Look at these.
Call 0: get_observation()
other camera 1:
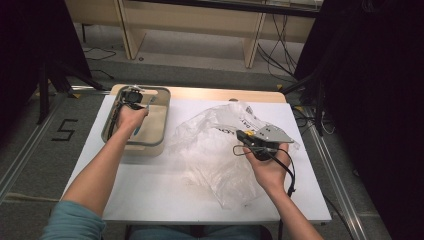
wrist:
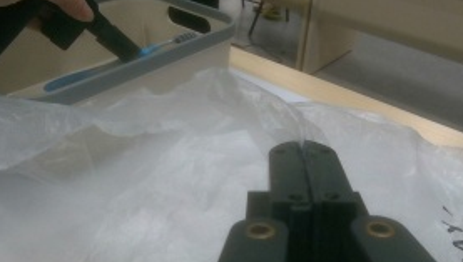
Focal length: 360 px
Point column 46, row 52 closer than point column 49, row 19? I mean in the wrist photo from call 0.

no

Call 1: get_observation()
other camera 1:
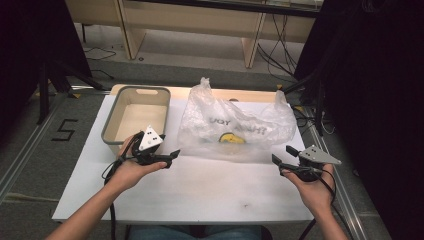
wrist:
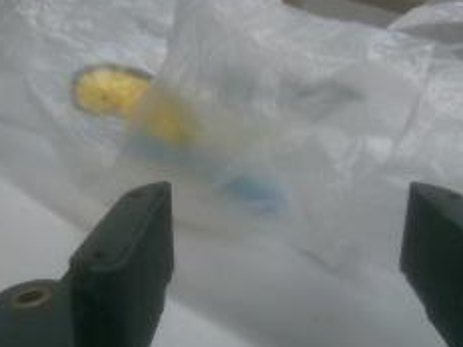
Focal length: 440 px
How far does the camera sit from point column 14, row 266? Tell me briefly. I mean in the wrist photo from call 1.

Maybe 24 cm.

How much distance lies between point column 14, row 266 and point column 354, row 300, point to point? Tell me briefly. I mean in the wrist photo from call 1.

approx 18 cm

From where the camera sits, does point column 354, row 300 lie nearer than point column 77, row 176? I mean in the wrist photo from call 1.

yes

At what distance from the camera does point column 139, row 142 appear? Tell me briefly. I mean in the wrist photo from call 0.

About 38 cm from the camera.

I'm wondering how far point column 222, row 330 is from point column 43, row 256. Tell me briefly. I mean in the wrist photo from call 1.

Straight line: 11 cm.

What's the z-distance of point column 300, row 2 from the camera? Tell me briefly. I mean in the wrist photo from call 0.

Roughly 173 cm.

